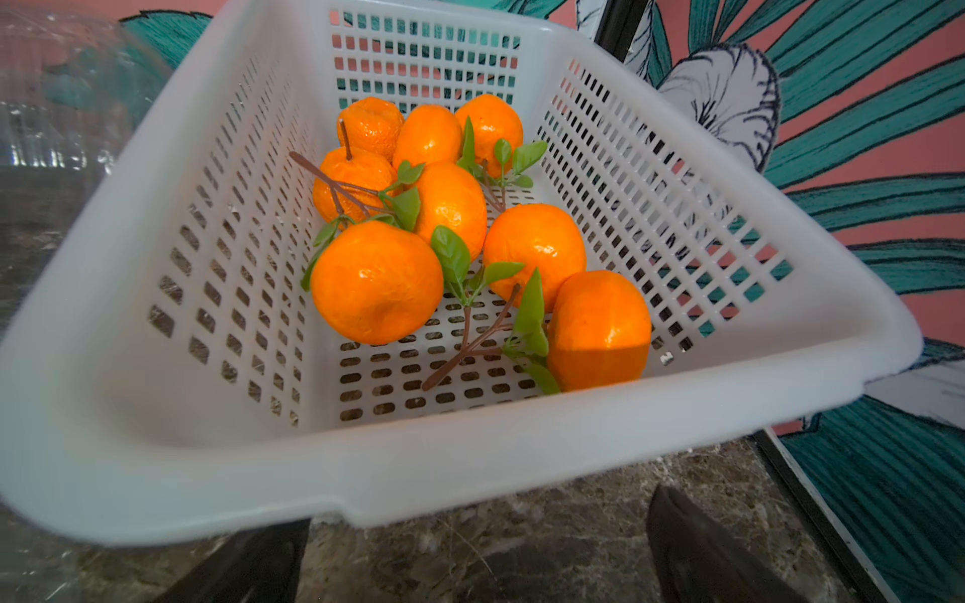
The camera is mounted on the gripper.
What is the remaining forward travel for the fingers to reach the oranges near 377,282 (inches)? About 2.6 inches.
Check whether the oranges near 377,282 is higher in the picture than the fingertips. Yes.
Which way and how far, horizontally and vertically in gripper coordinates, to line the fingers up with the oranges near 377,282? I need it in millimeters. 42 millimeters left, then 35 millimeters up.
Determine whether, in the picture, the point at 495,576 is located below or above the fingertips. Below.
